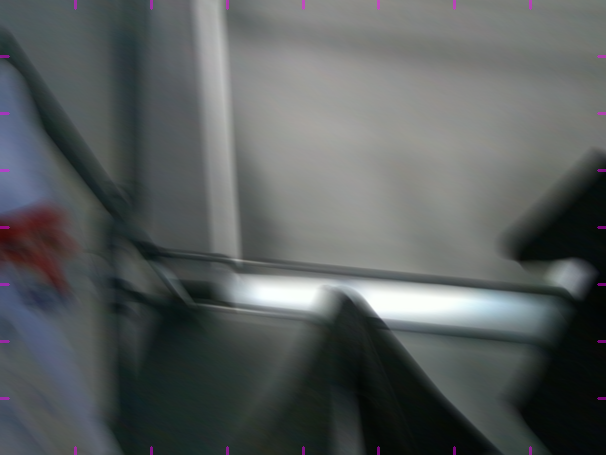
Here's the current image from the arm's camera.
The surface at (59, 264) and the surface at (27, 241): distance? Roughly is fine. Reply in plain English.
Estimated: 61 millimeters.
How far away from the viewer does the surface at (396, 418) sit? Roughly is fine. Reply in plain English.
60 millimeters or so.
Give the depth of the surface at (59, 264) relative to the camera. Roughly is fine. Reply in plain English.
It's 531 millimeters away.
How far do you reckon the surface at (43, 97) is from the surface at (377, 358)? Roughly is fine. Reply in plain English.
Looks like 675 millimeters.
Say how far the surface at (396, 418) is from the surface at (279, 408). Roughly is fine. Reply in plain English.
Roughly 19 millimeters.
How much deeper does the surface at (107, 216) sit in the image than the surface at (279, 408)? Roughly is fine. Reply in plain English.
It's 757 millimeters farther away.
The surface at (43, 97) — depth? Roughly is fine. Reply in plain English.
Estimated at 563 millimeters.
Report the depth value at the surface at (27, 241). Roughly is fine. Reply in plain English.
I'd estimate 481 millimeters.
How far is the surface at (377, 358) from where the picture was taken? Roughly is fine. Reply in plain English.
Somewhere near 73 millimeters.
